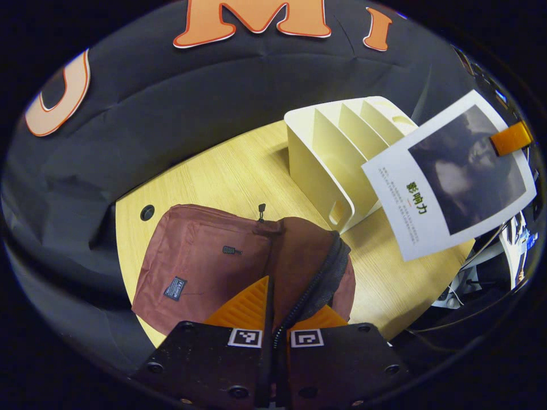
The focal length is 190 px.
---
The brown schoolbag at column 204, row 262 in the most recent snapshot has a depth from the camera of 31.1cm.
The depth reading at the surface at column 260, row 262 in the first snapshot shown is 30.3cm.
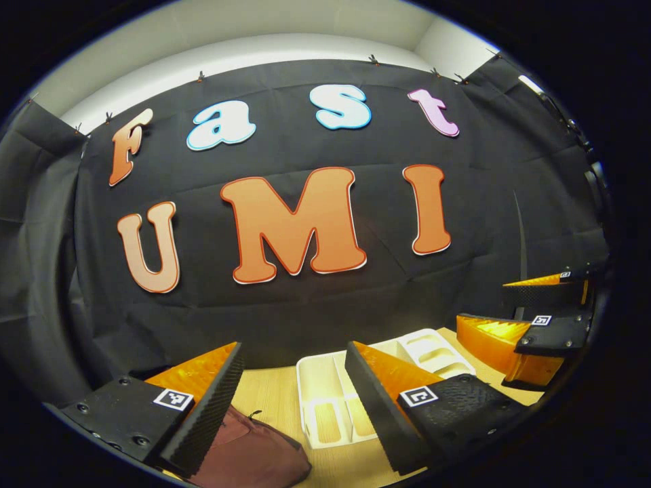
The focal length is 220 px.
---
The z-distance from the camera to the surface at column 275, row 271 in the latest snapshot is 53.9cm.
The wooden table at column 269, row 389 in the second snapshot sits 53.1cm from the camera.
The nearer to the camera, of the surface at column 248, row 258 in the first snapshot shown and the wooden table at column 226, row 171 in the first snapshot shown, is the surface at column 248, row 258 in the first snapshot shown.
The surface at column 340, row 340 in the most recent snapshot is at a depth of 60.1cm.
